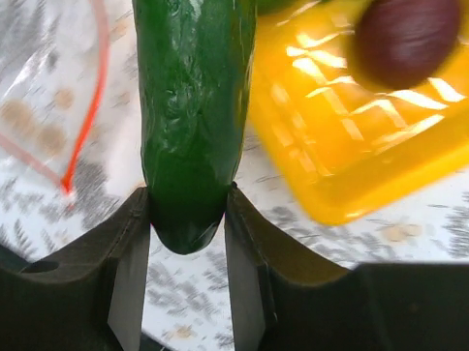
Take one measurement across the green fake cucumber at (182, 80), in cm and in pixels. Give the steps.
Physical size ≈ 3.4 cm
Endpoints: (140, 83), (249, 77)
Apparent size = √((249 − 140)² + (83 − 77)²) = 109 px
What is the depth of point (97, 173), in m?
0.322
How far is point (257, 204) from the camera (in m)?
0.285
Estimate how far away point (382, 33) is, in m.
0.204
